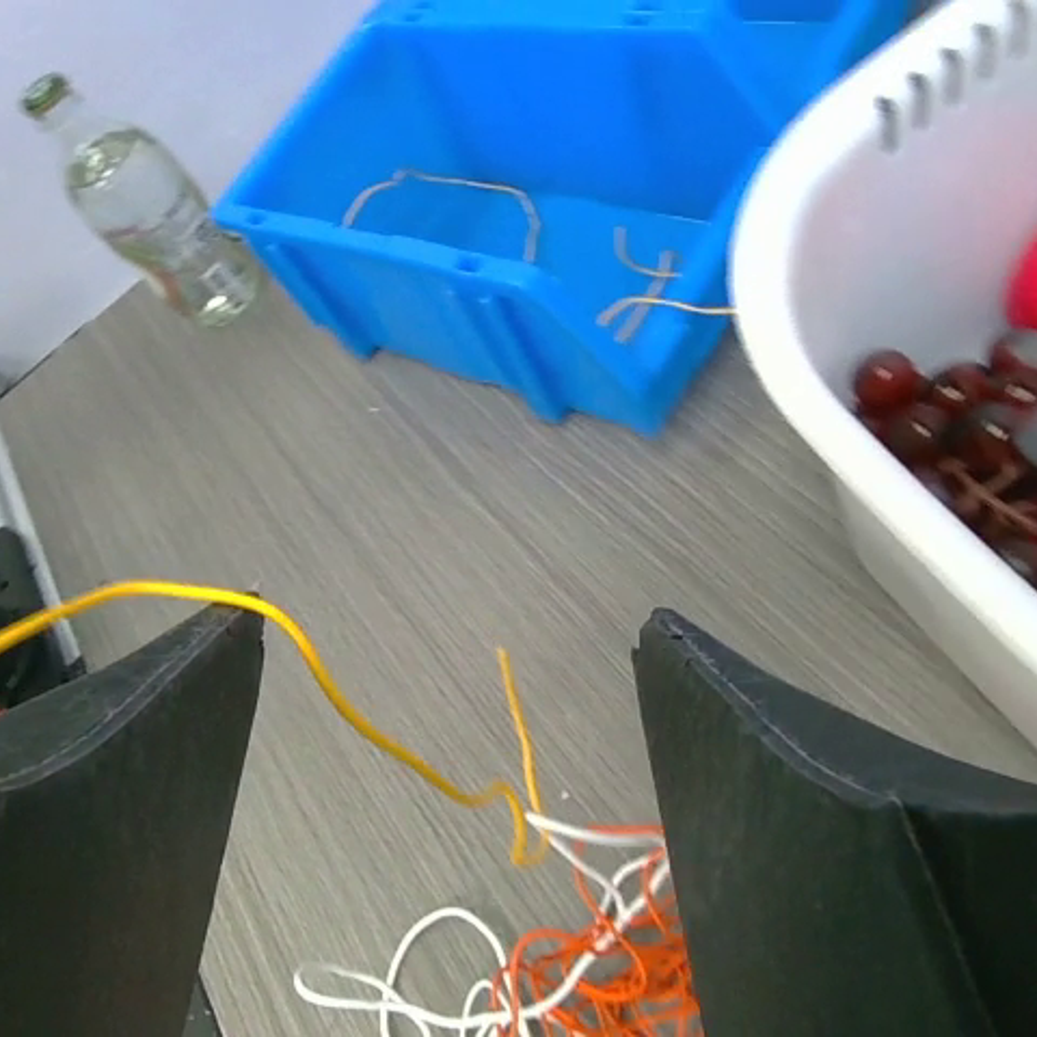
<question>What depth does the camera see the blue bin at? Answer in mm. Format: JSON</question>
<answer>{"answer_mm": 408}</answer>
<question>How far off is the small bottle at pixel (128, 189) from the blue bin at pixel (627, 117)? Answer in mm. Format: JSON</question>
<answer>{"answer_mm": 277}</answer>
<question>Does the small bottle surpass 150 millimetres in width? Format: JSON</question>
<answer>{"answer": false}</answer>
